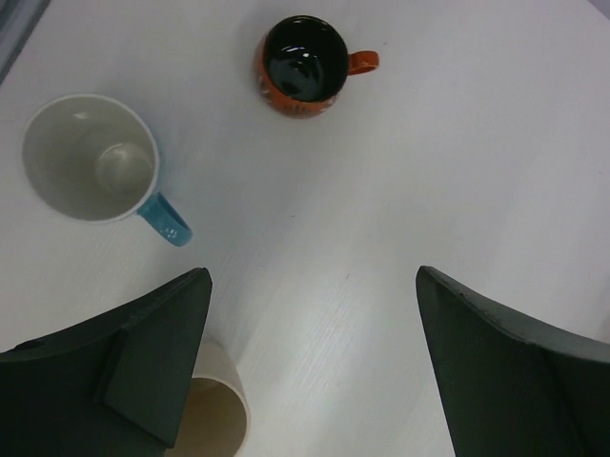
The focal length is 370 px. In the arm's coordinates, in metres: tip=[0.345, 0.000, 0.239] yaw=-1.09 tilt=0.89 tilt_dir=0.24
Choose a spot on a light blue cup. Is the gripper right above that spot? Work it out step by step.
Light blue cup: pixel (90, 152)
Spot straight below the gripper: (251, 245)
Error right in the image ≈ -0.134 m
Error up in the image ≈ 0.079 m
Image right, in the arm's axes = (cos(yaw), sin(yaw)) = (cos(-1.09), sin(-1.09)) = (0.462, -0.887)
Image up, in the arm's axes = (-sin(yaw), cos(yaw)) = (0.887, 0.462)
Move = error right * image right + error up * image up = -0.134 * (0.462, -0.887) + 0.079 * (0.887, 0.462) = (0.008, 0.155) m
Goal = tip + move = (0.345, 0.000) + (0.008, 0.155) = (0.353, 0.155) m
Length of the move = sqrt(0.008^2 + 0.155^2) = 0.155 m
Lined up (within 0.02 m)? 0.155 >= 0.02, so no
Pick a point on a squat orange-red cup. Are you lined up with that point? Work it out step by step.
Squat orange-red cup: pixel (303, 62)
Spot straight below the gripper: (251, 245)
Error right in the image ≈ 0.043 m
Error up in the image ≈ 0.167 m
Image right, in the arm's axes = (cos(yaw), sin(yaw)) = (cos(-1.09), sin(-1.09)) = (0.462, -0.887)
Image up, in the arm's axes = (-sin(yaw), cos(yaw)) = (0.887, 0.462)
Move = error right * image right + error up * image up = 0.043 * (0.462, -0.887) + 0.167 * (0.887, 0.462) = (0.168, 0.039) m
Goal = tip + move = (0.345, 0.000) + (0.168, 0.039) = (0.513, 0.039) m
Length of the move = sqrt(0.168^2 + 0.039^2) = 0.172 m
Lined up (within 0.02 m)? 0.172 >= 0.02, so no
